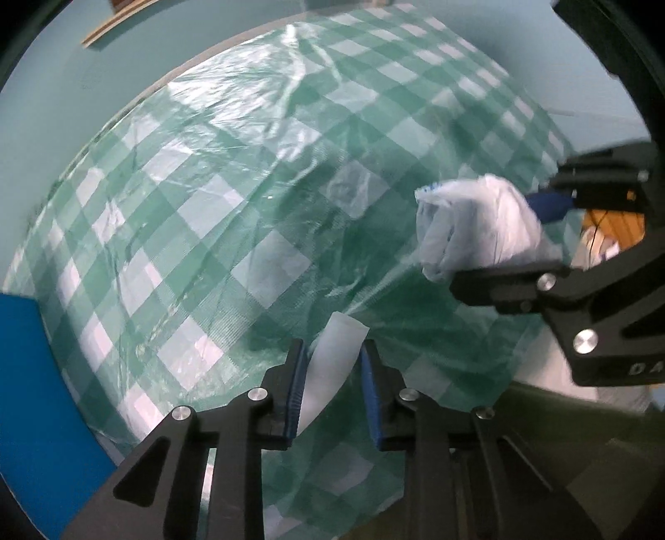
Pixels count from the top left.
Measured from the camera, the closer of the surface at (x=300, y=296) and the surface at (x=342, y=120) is the surface at (x=300, y=296).
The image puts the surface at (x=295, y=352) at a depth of 10.6 cm.
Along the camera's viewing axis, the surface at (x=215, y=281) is 13.4 cm out.
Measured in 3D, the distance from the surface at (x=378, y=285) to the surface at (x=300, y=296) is 4.4 cm.
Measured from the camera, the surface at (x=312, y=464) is 12.2 cm away.
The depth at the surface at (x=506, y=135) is 18.1 cm.
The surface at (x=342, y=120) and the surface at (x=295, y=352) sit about 15.8 cm from each other.
